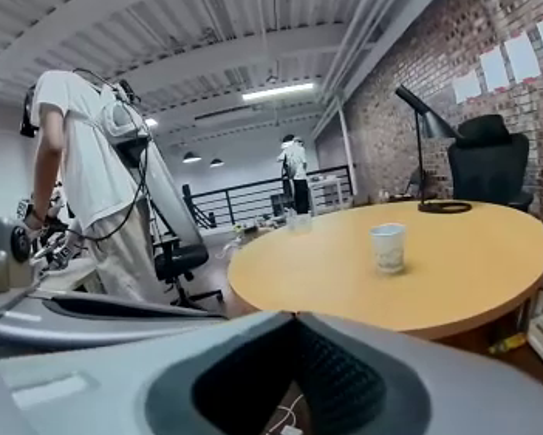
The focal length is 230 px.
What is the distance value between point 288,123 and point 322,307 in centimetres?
512.9

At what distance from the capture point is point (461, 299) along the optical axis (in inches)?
11.51

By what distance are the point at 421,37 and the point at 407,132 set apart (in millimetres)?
1180

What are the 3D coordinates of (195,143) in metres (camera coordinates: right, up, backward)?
(-1.765, 1.681, -5.130)

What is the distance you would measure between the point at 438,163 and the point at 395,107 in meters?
1.147

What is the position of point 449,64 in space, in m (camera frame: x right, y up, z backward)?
(1.597, 1.379, -1.502)

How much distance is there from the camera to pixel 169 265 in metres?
1.676

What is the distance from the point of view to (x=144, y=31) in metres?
2.230

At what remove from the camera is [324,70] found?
3.926 metres

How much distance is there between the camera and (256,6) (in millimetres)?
2180

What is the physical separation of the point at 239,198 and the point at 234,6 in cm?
360.5

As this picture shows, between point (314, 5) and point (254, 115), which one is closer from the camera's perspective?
point (314, 5)

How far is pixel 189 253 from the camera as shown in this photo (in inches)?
71.98

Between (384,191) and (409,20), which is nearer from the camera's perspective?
(409,20)

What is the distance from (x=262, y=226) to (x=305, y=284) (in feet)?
13.094

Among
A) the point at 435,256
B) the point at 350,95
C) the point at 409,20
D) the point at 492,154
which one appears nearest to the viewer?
the point at 435,256

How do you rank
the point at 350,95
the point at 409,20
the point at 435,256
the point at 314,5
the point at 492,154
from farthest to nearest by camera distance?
1. the point at 350,95
2. the point at 314,5
3. the point at 409,20
4. the point at 492,154
5. the point at 435,256

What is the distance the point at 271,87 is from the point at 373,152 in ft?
7.006

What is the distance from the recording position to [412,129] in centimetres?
246.9

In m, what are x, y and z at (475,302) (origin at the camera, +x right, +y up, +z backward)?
(0.305, -0.137, -0.272)

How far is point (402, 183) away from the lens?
304.7 centimetres

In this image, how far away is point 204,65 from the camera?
2896mm

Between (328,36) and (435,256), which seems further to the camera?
(328,36)
